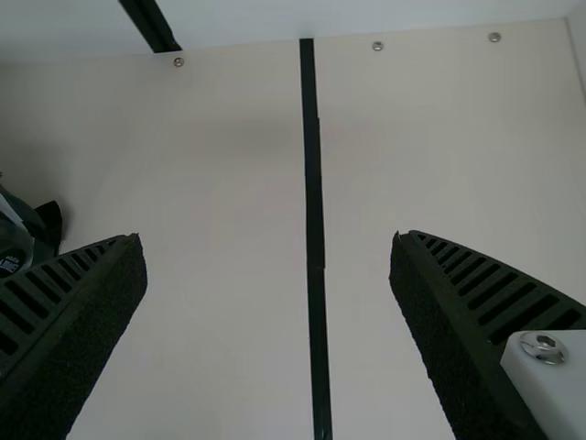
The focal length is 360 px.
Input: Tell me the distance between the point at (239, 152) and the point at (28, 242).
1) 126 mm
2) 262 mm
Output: 2
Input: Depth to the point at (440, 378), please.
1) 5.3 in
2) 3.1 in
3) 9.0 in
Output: 2
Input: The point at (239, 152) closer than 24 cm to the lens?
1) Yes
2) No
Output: 2
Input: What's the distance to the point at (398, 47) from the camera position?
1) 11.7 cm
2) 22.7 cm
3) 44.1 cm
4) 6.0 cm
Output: 3
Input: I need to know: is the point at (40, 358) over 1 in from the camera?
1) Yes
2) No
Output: 1
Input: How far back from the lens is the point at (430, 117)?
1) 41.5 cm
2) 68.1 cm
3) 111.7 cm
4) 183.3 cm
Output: 1
